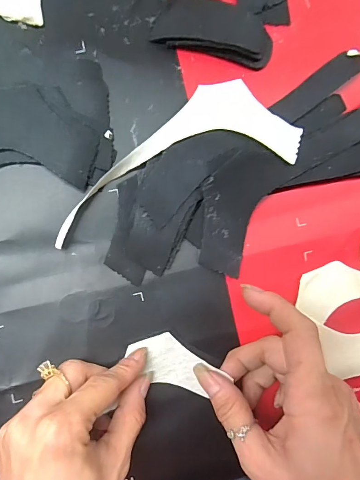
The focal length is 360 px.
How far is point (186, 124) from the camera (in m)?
0.224
